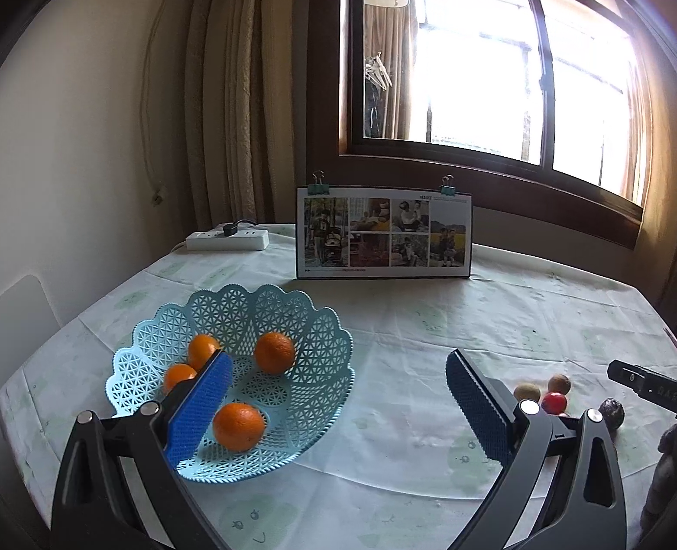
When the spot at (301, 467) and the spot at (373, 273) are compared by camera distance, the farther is the spot at (373, 273).
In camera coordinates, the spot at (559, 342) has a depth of 26.3 centimetres.
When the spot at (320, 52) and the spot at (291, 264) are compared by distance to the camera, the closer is the spot at (291, 264).
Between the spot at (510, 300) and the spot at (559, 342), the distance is 11.3 centimetres.
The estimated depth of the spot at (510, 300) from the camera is 35.9 centimetres.
